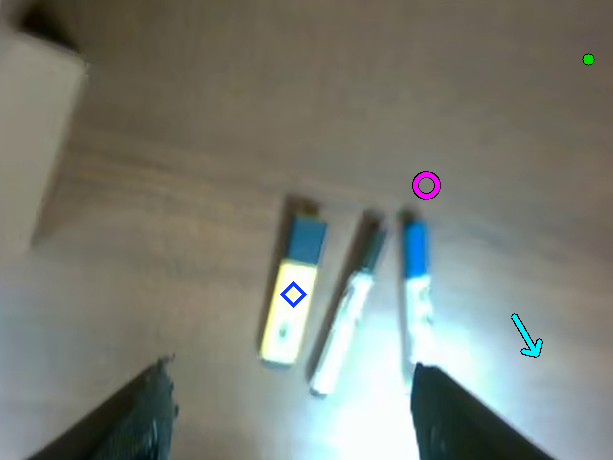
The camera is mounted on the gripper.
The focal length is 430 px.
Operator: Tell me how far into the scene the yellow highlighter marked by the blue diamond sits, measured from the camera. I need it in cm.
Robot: 30.1
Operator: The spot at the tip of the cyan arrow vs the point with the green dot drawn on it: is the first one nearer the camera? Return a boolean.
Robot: False
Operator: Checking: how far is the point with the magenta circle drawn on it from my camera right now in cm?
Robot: 30.5
